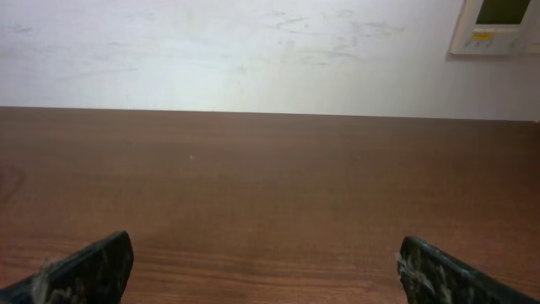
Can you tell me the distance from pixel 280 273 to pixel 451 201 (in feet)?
0.865

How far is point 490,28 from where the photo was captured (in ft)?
1.681

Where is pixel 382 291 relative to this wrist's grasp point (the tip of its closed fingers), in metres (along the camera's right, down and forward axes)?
(0.111, 0.100, 0.166)

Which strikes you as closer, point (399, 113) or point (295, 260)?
point (295, 260)

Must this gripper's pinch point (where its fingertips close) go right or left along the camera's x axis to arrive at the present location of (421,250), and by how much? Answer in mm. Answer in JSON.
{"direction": "right", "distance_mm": 47}

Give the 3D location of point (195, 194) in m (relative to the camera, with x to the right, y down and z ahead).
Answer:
(-0.101, 0.061, 0.383)

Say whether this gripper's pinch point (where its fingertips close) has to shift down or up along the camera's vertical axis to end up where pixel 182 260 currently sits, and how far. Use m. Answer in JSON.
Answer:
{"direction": "down", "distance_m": 0.081}

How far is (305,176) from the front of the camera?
0.423 meters

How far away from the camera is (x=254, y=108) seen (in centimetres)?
62.1

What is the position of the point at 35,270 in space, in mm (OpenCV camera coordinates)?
(-237, 122, 277)

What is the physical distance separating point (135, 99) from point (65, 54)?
0.536ft

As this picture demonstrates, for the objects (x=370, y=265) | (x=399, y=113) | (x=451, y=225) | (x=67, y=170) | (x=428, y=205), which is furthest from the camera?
(x=399, y=113)

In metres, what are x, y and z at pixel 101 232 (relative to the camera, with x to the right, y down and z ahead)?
(-0.196, 0.096, 0.321)

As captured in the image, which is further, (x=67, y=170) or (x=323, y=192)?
(x=67, y=170)

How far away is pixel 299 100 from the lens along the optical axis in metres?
0.608

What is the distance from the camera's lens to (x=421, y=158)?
469 mm

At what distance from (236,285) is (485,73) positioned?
631 mm

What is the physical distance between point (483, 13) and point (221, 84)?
521 millimetres

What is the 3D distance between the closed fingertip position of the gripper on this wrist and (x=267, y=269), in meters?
0.206

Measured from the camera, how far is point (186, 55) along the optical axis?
571 millimetres

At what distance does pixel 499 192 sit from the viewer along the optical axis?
0.392 metres

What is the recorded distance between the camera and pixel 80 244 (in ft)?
1.003

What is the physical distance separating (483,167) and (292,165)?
0.314 meters

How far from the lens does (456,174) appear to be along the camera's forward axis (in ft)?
1.405

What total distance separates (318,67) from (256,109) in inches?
6.32

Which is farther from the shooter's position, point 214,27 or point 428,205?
point 214,27

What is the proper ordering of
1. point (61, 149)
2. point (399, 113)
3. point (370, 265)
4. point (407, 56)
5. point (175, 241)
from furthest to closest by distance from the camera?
1. point (399, 113)
2. point (407, 56)
3. point (61, 149)
4. point (175, 241)
5. point (370, 265)
